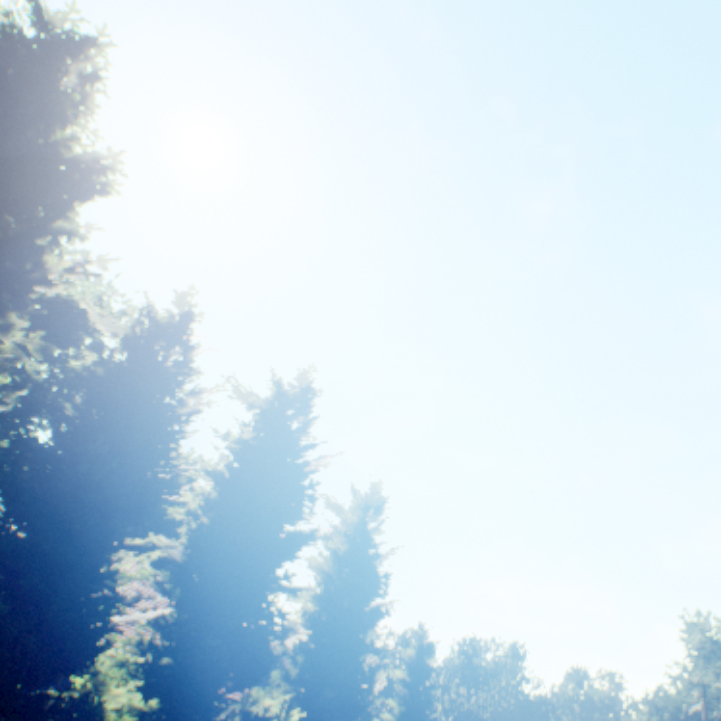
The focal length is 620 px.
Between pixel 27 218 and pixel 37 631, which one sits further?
pixel 37 631

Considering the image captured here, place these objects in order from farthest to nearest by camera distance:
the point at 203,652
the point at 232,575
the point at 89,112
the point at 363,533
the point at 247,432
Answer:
the point at 363,533
the point at 247,432
the point at 232,575
the point at 203,652
the point at 89,112

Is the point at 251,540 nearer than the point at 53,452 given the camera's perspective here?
No

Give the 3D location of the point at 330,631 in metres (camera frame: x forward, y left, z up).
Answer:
(17.55, 0.83, -8.09)

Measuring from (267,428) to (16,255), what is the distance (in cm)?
696

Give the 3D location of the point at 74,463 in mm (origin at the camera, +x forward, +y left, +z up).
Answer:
(9994, 4232, -1689)

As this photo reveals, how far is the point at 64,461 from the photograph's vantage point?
30.7 ft

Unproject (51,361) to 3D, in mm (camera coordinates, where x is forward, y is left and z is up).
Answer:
(14404, 6394, -226)

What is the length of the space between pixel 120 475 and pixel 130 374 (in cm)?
155

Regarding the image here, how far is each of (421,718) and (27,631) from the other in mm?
56228

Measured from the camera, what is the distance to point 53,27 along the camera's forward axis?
978 cm

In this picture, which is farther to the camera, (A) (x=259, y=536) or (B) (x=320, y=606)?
(B) (x=320, y=606)

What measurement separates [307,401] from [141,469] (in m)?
5.87

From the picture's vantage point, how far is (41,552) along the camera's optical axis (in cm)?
935

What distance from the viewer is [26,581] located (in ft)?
29.2

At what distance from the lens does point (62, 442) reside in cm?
1013

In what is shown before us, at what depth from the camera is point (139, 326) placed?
38.1 feet

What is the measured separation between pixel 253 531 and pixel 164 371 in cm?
393

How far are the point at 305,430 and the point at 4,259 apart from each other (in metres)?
8.86

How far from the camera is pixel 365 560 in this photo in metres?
18.9

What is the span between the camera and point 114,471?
9.62 meters

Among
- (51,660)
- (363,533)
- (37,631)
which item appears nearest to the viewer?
(37,631)

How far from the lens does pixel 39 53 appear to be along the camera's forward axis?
995 cm
